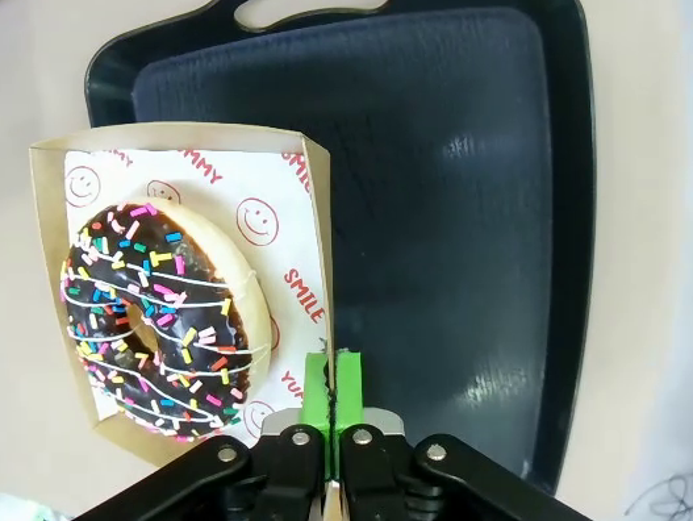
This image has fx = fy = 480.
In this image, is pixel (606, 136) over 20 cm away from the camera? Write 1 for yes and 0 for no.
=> 1
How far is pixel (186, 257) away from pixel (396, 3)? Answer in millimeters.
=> Straight line: 175 mm.
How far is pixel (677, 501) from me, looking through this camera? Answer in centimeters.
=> 35 cm or so.
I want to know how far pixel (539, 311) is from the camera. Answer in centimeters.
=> About 29 cm.
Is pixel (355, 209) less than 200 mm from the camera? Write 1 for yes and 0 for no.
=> 0
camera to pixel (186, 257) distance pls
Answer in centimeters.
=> Roughly 14 cm from the viewpoint.
